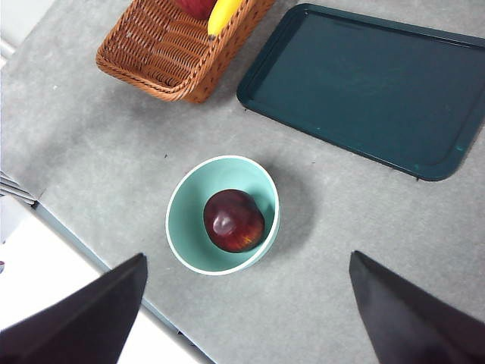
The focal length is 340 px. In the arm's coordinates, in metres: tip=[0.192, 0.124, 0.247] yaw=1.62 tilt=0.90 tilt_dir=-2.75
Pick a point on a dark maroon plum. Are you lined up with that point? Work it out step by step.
Dark maroon plum: at (233, 220)
Where the gripper would land if lowered straight down: (343, 317)
Error right in the image ≈ -0.083 m
Error up in the image ≈ 0.082 m
Image right, in the arm's axes = (cos(yaw), sin(yaw)) = (cos(1.62), sin(1.62)) = (-0.049, 0.999)
Image up, in the arm's axes = (-sin(yaw), cos(yaw)) = (-0.999, -0.049)
Move = error right · image right + error up · image up = -0.083 · (-0.049, 0.999) + 0.082 · (-0.999, -0.049) = (-0.078, -0.087) m
Goal = tip + move = (0.192, 0.124) + (-0.078, -0.087) = (0.114, 0.037) m
Length of the move = √((-0.078)² + (-0.087)²) = 0.117 m
Lined up (within 0.02 m)? 0.117 ≥ 0.02, so no
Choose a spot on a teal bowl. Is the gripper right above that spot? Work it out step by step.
Teal bowl: at (183, 228)
Where the gripper would land if lowered straight down: (343, 317)
Error right in the image ≈ -0.146 m
Error up in the image ≈ 0.084 m
Image right, in the arm's axes = (cos(yaw), sin(yaw)) = (cos(1.62), sin(1.62)) = (-0.049, 0.999)
Image up, in the arm's axes = (-sin(yaw), cos(yaw)) = (-0.999, -0.049)
Move = error right · image right + error up · image up = -0.146 · (-0.049, 0.999) + 0.084 · (-0.999, -0.049) = (-0.077, -0.150) m
Goal = tip + move = (0.192, 0.124) + (-0.077, -0.150) = (0.115, -0.026) m
Length of the move = √((-0.077)² + (-0.150)²) = 0.169 m
Lined up (within 0.02 m)? 0.169 ≥ 0.02, so no
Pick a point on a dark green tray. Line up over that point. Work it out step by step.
Dark green tray: at (364, 84)
Where the gripper would land if lowered straight down: (343, 317)
Error right in the image ≈ 0.053 m
Error up in the image ≈ 0.240 m
Image right, in the arm's axes = (cos(yaw), sin(yaw)) = (cos(1.62), sin(1.62)) = (-0.049, 0.999)
Image up, in the arm's axes = (-sin(yaw), cos(yaw)) = (-0.999, -0.049)
Move = error right · image right + error up · image up = 0.053 · (-0.049, 0.999) + 0.240 · (-0.999, -0.049) = (-0.242, 0.041) m
Goal = tip + move = (0.192, 0.124) + (-0.242, 0.041) = (-0.050, 0.165) m
Length of the move = √((-0.242)² + 0.041²) = 0.245 m
Lined up to begin with (within 0.02 m)? 0.245 ≥ 0.02, so no
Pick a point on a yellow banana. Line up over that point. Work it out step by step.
Yellow banana: at (223, 15)
Where the gripper would land if lowered straight down: (343, 317)
Error right in the image ≈ -0.097 m
Error up in the image ≈ 0.352 m
Image right, in the arm's axes = (cos(yaw), sin(yaw)) = (cos(1.62), sin(1.62)) = (-0.049, 0.999)
Image up, in the arm's axes = (-sin(yaw), cos(yaw)) = (-0.999, -0.049)
Move = error right · image right + error up · image up = -0.097 · (-0.049, 0.999) + 0.352 · (-0.999, -0.049) = (-0.347, -0.114) m
Goal = tip + move = (0.192, 0.124) + (-0.347, -0.114) = (-0.155, 0.010) m
Length of the move = √((-0.347)² + (-0.114)²) = 0.365 m
Lined up to begin with (within 0.02 m)? 0.365 ≥ 0.02, so no
